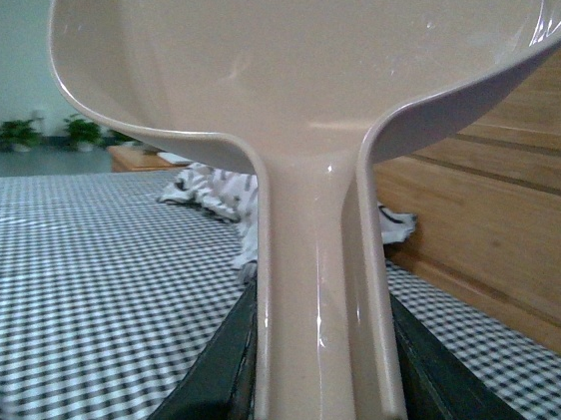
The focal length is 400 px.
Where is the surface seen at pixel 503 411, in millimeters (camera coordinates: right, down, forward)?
(35, 31, 61)

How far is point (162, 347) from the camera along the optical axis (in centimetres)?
54.2

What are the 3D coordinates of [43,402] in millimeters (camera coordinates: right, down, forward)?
(-260, 212, 432)

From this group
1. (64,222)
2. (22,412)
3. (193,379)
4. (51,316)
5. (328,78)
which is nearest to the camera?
(193,379)

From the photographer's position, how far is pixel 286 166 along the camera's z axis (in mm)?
109

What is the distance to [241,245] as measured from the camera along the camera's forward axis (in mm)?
907

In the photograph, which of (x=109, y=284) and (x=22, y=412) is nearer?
(x=22, y=412)

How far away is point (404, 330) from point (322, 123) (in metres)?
0.108

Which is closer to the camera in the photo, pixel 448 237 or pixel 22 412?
pixel 22 412

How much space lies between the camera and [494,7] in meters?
0.162

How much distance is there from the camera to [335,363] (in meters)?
0.084

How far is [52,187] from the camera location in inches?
48.81

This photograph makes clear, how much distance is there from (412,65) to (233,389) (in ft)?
0.488

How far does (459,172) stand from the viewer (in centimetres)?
76.6

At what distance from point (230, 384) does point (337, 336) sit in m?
0.028

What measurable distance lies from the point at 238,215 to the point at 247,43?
758 millimetres

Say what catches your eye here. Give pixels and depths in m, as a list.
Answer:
- beige plastic dustpan [301,57]: 0.181 m

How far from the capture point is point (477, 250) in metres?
0.736
